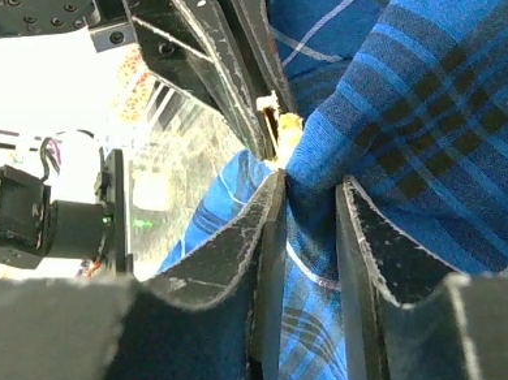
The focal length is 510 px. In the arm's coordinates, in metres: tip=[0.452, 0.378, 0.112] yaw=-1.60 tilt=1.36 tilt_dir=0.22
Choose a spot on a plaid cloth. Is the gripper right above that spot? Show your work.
Plaid cloth: at (455, 13)
Going straight down, the gripper lands at: (311, 187)
Offset right in the image ~ 0.042 m
Offset up in the image ~ 0.047 m
Image right, in the arm's axes = (cos(yaw), sin(yaw)) = (cos(-1.60), sin(-1.60)) = (-0.029, -1.000)
Image up, in the arm's axes = (-sin(yaw), cos(yaw)) = (1.000, -0.029)
Move = offset right * image right + offset up * image up = 0.042 * (-0.029, -1.000) + 0.047 * (1.000, -0.029) = (0.046, -0.043) m
Goal = tip + move = (0.452, 0.378) + (0.046, -0.043) = (0.498, 0.335) m
Distance to move = sqrt(0.046**2 + (-0.043)**2) = 0.063 m
Lined up (within 0.02 m)? 0.063 >= 0.02, so no
